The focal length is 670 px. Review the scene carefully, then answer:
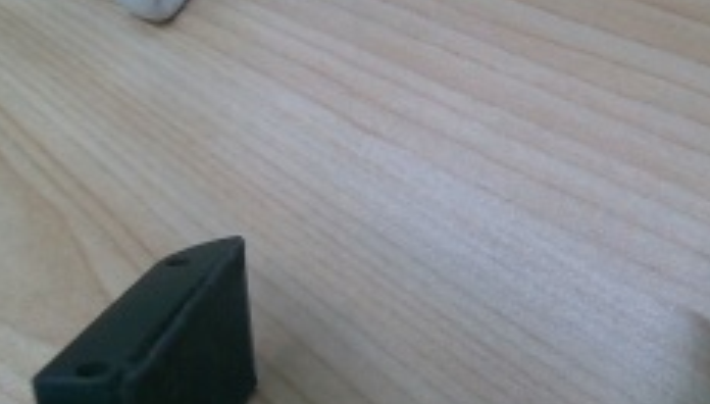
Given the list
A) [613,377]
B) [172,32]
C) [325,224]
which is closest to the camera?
[613,377]

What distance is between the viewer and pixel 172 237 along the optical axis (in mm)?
121

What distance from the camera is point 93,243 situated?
0.402 ft

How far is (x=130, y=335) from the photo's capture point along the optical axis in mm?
68

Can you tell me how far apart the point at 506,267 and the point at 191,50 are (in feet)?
0.26

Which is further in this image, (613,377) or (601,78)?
(601,78)

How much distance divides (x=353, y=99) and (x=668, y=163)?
0.201 feet

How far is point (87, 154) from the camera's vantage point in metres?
0.13

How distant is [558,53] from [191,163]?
7.5 centimetres

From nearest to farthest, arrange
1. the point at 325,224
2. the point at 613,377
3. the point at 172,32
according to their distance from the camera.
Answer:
1. the point at 613,377
2. the point at 325,224
3. the point at 172,32

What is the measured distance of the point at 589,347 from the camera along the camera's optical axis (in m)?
0.10

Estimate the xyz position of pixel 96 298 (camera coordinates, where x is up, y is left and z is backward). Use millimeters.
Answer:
(-16, 42, -117)

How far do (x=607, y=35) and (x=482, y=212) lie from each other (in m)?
0.05

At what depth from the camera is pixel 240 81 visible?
0.14m

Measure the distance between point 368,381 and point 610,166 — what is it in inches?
2.29

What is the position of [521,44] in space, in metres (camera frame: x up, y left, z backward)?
(0.033, -0.035, -0.135)

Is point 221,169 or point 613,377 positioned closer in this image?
point 613,377

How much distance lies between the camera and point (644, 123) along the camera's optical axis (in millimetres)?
122

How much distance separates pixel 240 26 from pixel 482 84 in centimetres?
5.3

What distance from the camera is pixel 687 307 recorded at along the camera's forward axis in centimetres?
10.2

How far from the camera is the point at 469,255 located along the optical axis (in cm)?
11.2

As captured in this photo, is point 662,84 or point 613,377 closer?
point 613,377

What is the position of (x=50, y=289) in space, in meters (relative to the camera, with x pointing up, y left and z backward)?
(-0.015, 0.050, -0.119)
